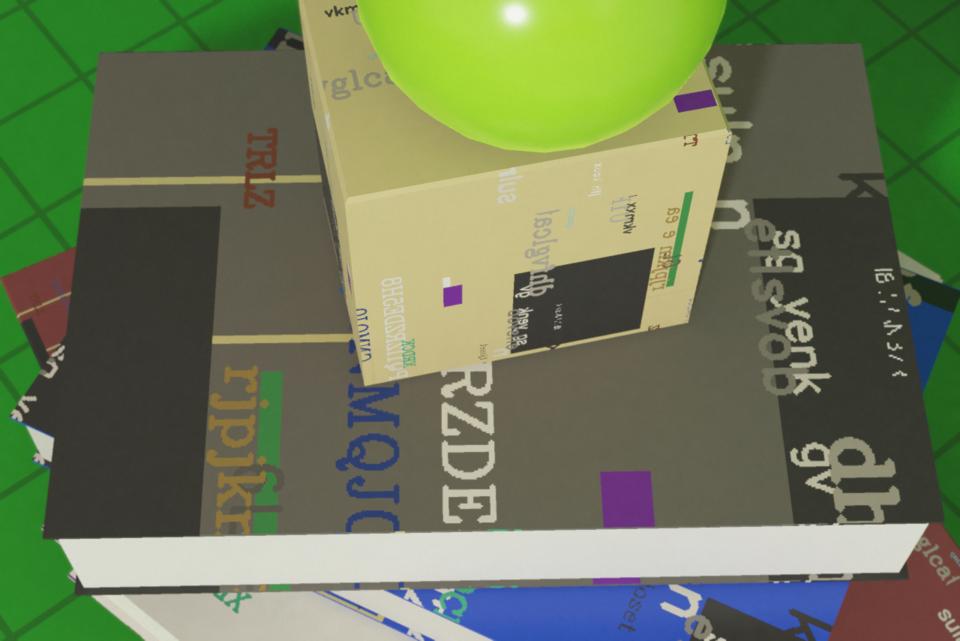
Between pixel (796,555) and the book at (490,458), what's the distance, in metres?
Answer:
Roughly 0.069 m
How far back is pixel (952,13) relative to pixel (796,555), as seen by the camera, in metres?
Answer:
Roughly 0.260 m
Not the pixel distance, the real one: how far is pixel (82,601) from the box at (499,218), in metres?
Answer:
Roughly 0.249 m
